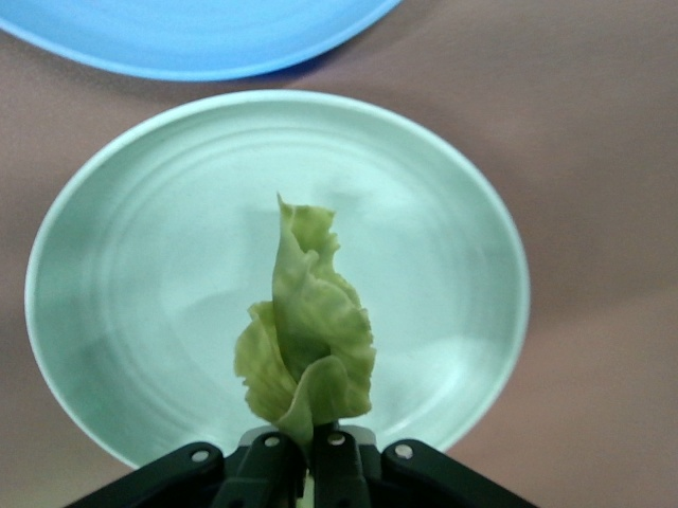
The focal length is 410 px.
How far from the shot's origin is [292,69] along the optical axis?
146mm

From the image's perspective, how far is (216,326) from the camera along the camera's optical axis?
0.623 feet

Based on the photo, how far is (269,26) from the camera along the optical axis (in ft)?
0.439

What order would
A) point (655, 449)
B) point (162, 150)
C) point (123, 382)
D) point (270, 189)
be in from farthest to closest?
point (655, 449)
point (123, 382)
point (270, 189)
point (162, 150)

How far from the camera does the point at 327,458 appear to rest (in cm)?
10.7

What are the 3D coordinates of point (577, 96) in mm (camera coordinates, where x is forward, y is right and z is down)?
(162, 94, -63)

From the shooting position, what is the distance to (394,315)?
0.629 feet

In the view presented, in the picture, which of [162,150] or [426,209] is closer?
[162,150]

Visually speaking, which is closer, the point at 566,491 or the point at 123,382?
the point at 123,382

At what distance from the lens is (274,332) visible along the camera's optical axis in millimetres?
128

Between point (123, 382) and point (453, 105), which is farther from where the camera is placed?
point (123, 382)

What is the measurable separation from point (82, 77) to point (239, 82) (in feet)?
0.183

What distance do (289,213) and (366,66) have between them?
0.064 m

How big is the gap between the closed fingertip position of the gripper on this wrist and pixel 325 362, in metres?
0.049

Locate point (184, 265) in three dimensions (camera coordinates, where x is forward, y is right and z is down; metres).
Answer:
(0.175, -0.067, 0.004)

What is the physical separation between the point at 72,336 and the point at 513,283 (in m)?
0.184

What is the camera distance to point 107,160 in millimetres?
137

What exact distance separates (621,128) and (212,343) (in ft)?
0.665

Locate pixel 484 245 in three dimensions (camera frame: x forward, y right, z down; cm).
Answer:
(16.6, 5.8, -0.4)

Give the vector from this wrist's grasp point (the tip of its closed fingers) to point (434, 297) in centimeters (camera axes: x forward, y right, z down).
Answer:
(2.2, 5.3, -4.1)

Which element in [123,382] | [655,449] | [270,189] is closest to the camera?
[270,189]

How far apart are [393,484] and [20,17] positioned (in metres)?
0.177

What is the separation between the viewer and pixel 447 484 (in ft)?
0.313

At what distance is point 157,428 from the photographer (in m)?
0.197

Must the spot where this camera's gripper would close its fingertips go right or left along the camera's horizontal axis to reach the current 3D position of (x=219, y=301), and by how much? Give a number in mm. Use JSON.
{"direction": "left", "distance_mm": 44}

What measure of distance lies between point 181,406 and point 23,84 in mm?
152

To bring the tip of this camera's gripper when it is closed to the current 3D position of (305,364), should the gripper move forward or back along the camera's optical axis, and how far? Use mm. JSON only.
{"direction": "back", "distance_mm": 37}
